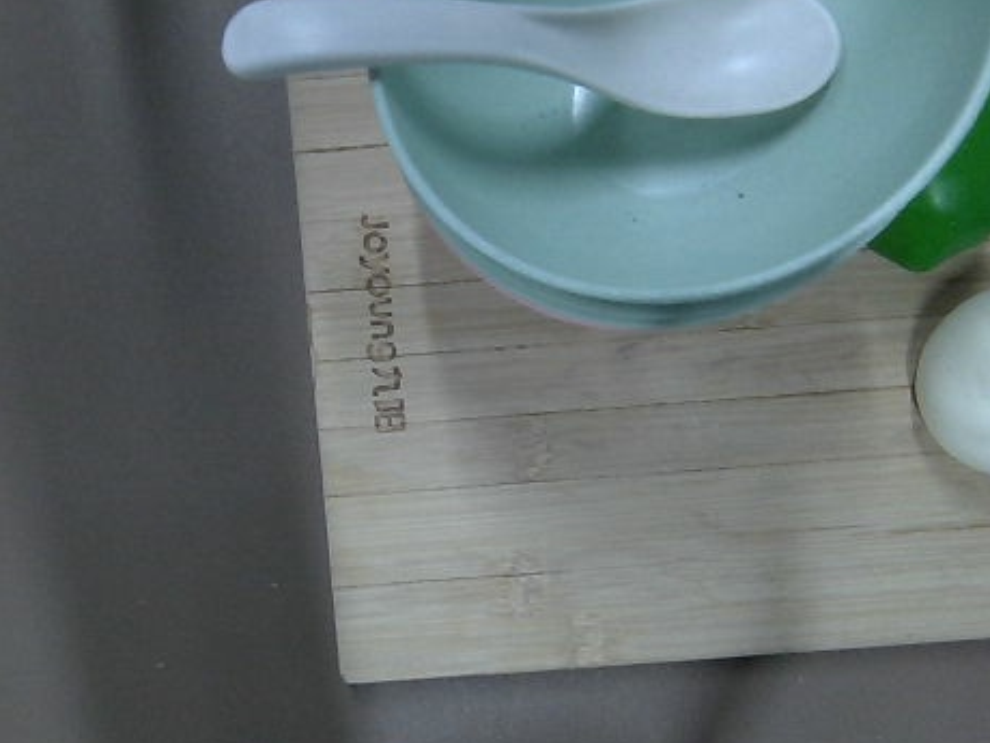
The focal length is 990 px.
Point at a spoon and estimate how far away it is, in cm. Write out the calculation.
Pixel: (681, 106)
Edges: (222, 48), (840, 48)
Apparent span = 840 − 222 = 618 px
Physical span ≈ 14.8 cm
Distance = focal length × physical span ÷ apparent span = 990 × 14.8 ÷ 618 = 23.7 cm
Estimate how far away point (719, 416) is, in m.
0.323
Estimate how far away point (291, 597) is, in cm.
34.8
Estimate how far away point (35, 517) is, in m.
0.348
